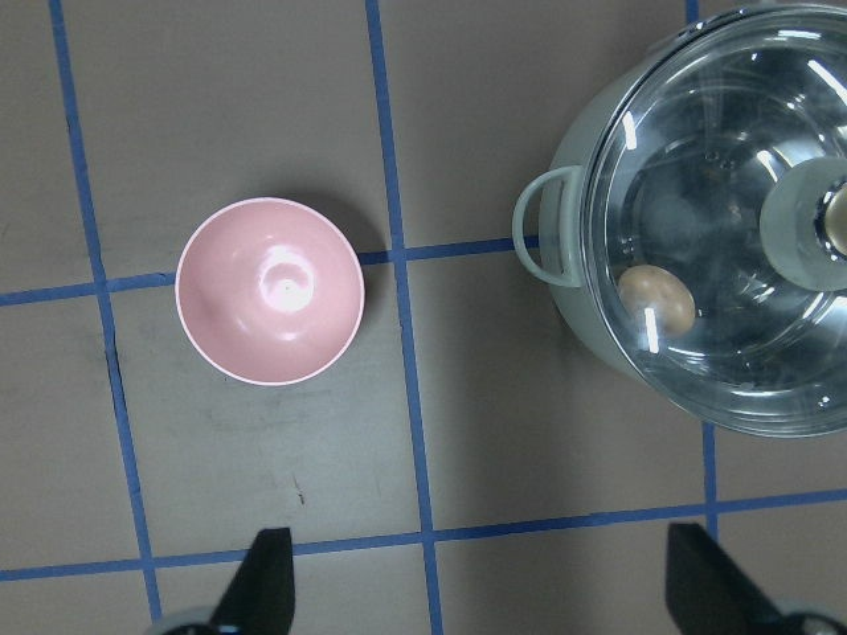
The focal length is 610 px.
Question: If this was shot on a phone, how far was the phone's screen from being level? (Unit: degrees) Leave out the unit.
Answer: 7

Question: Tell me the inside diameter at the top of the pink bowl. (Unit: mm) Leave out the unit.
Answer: 127

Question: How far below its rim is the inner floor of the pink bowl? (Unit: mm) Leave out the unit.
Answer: 51

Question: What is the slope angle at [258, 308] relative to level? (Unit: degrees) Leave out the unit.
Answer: 11

